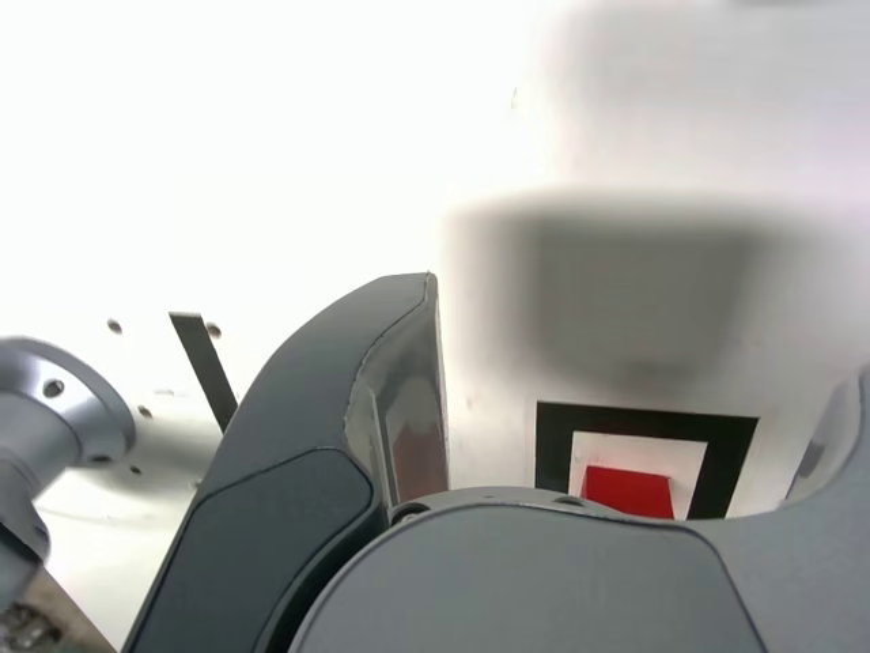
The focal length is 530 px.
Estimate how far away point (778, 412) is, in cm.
22.9
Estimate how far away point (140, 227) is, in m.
0.251
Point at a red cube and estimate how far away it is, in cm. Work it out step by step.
Position in the image: (628, 491)
Opposite edges: (582, 485), (671, 498)
Span in the image = √((671 − 582)² + (498 − 485)²) = 90 px
True span ≈ 4.2 cm
Distance from the camera = focal length × true span ÷ span in the image = 530 × 4.2 ÷ 90 = 24.7 cm
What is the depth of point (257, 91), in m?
0.201
